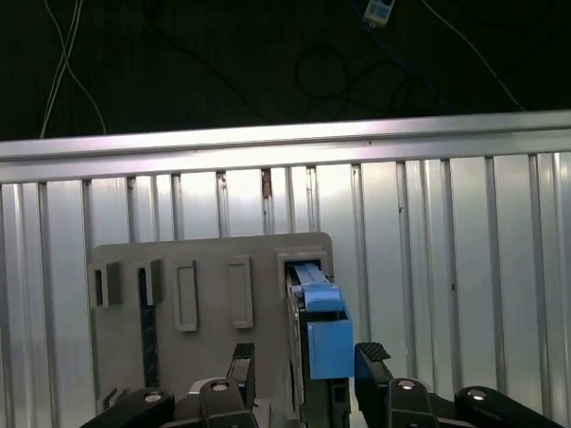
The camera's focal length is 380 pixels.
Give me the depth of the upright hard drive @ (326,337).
approx. 171 millimetres
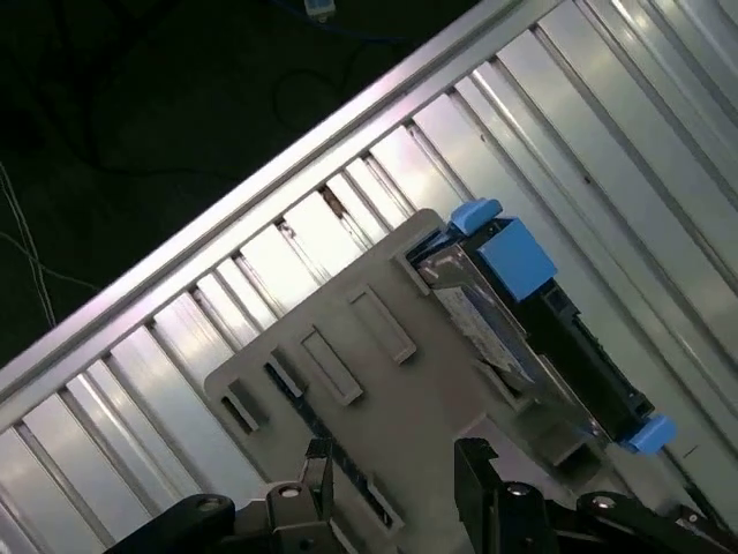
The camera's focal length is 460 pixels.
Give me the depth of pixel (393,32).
approx. 1167 millimetres
